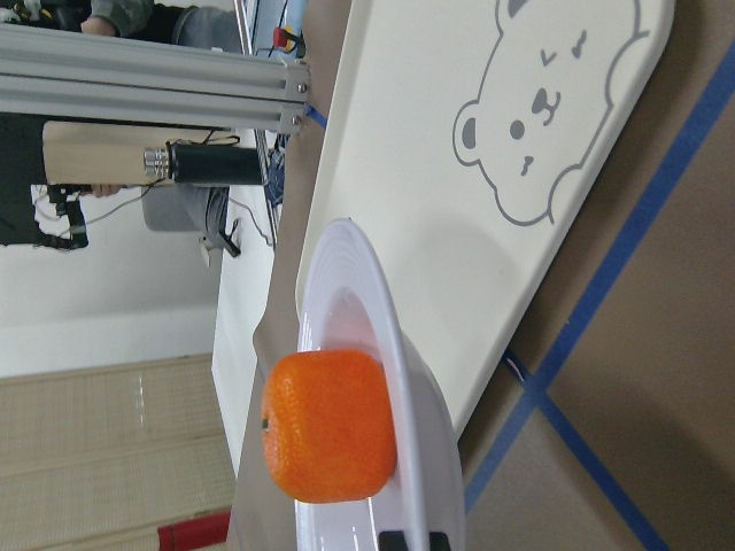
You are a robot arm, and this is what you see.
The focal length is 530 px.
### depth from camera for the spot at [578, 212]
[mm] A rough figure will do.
~235 mm

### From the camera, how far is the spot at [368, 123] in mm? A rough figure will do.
~407 mm

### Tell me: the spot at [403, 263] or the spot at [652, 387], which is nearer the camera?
the spot at [652, 387]

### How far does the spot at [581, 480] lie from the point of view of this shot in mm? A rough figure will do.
~242 mm

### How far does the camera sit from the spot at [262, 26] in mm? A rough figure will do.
~900 mm

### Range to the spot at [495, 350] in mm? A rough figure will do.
~275 mm

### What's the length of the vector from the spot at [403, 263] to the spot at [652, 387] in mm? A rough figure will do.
~191 mm

